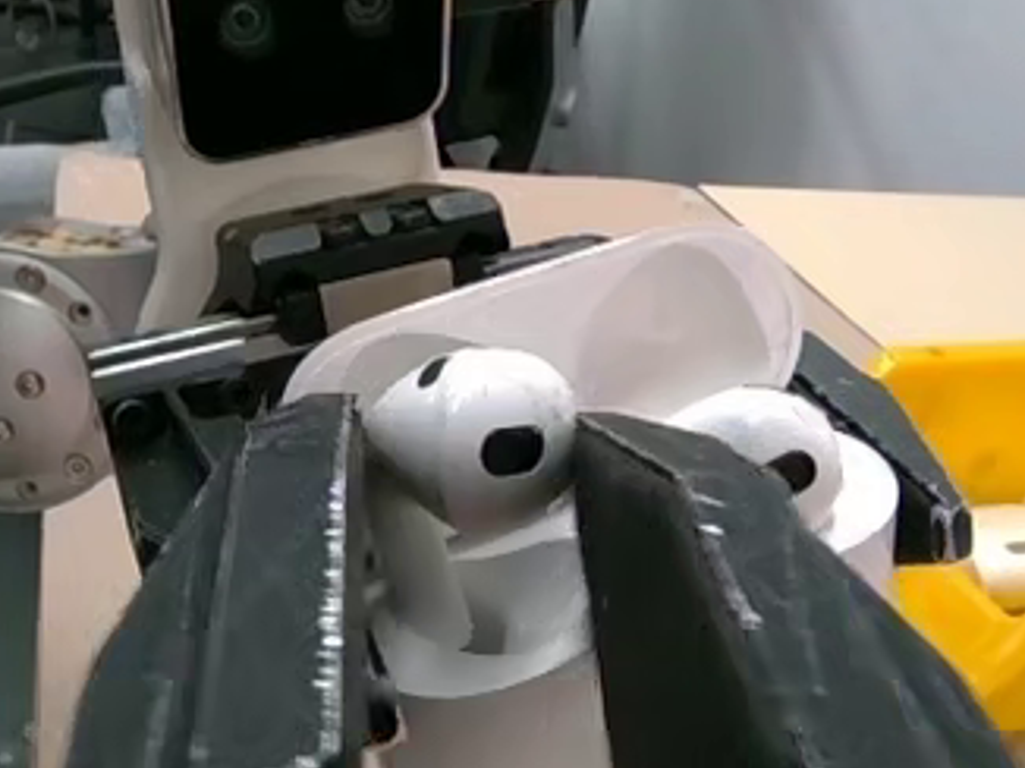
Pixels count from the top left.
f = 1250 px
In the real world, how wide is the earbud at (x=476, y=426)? 15 millimetres.
